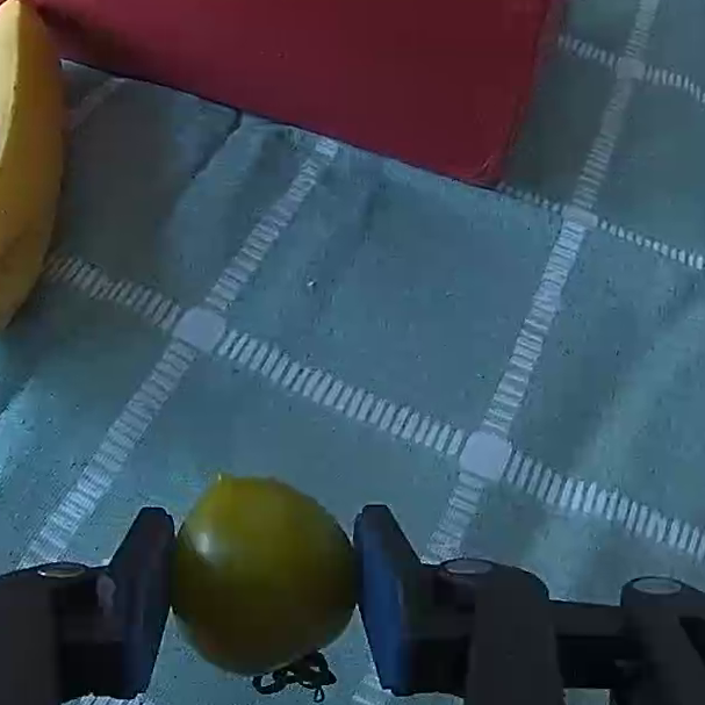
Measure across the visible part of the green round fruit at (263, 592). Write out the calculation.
Physical size ≈ 3.1 cm
Edge pixels: (257, 674), (272, 480)
Apparent size = √((272 - 257)² + (674 - 480)²) = 195 px
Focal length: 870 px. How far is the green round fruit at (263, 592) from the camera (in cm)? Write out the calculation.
Depth = focal length · physical size / apparent size = 870 · 3.1 / 195 = 13.8 cm
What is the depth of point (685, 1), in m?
0.382
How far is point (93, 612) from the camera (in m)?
0.094
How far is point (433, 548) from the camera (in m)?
0.219
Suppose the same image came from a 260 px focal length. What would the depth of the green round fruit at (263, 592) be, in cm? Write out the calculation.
Depth = focal length · physical size / apparent size = 260 · 3.1 / 195 = 4.1 cm
